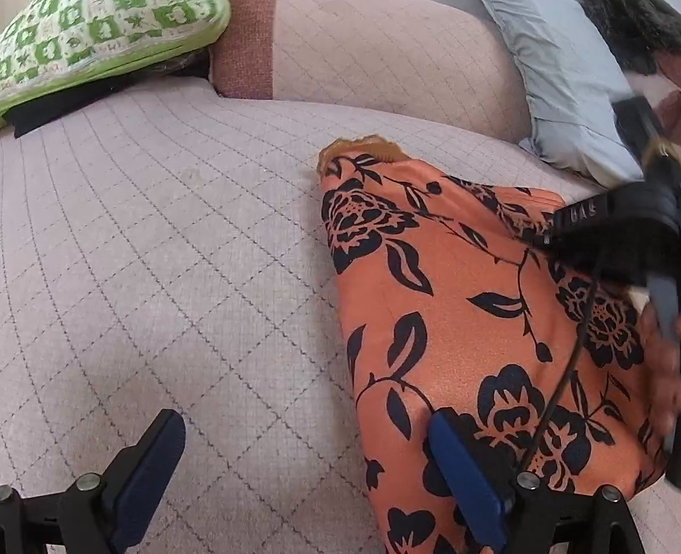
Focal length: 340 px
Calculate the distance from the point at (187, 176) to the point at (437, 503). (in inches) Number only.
12
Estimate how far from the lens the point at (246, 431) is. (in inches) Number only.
6
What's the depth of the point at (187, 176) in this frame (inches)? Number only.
10
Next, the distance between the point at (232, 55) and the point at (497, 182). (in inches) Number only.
16
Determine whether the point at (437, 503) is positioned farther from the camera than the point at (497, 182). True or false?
false
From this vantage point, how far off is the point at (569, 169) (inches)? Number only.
19
